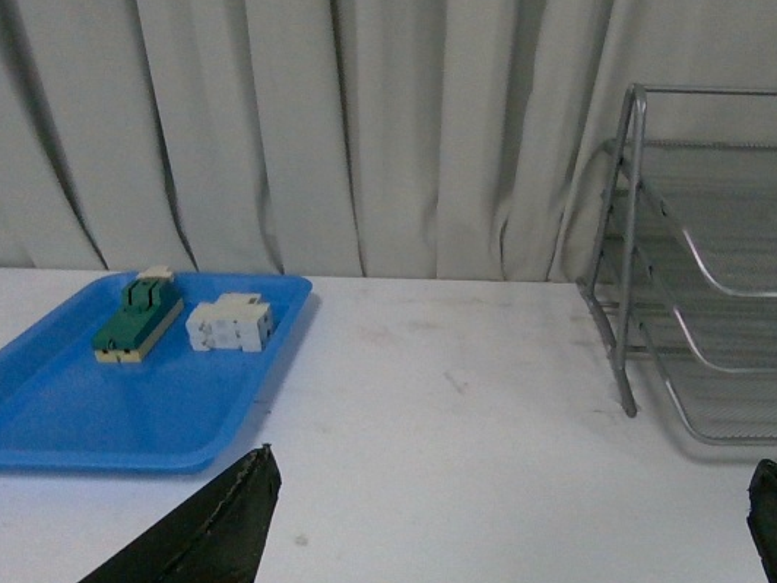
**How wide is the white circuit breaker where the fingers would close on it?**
8.8 cm

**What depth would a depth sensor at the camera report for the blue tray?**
53.7 cm

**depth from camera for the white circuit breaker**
60.7 cm

